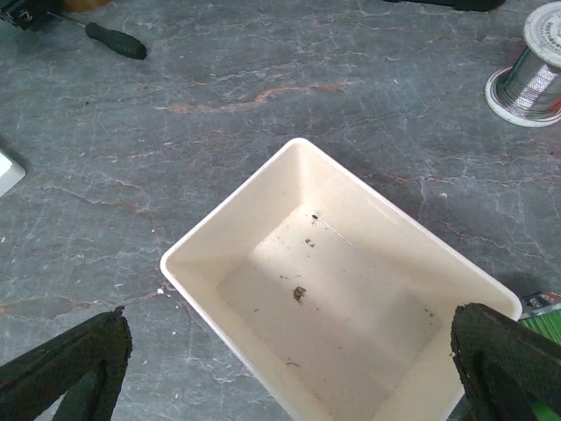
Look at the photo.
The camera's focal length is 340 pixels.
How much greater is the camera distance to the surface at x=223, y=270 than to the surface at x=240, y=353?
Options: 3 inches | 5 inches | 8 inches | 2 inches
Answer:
3 inches
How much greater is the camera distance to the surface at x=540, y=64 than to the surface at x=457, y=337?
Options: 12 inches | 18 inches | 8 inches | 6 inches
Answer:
6 inches
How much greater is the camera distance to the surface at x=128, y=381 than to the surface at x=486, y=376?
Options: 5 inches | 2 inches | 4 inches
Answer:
5 inches
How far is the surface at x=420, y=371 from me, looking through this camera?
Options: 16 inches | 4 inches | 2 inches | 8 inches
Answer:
8 inches
